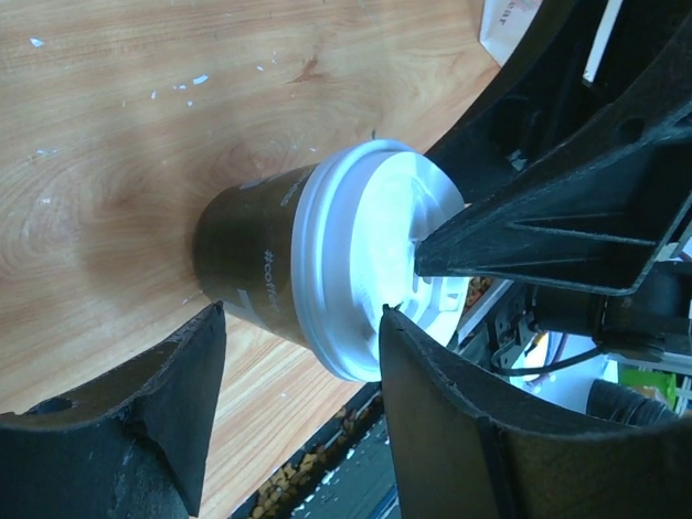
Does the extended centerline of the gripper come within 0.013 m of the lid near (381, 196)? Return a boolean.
False

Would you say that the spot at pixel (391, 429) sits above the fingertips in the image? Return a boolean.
False.

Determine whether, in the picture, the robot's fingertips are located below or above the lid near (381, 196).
Below.

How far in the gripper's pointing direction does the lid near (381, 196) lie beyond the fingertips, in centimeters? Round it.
3 cm forward.

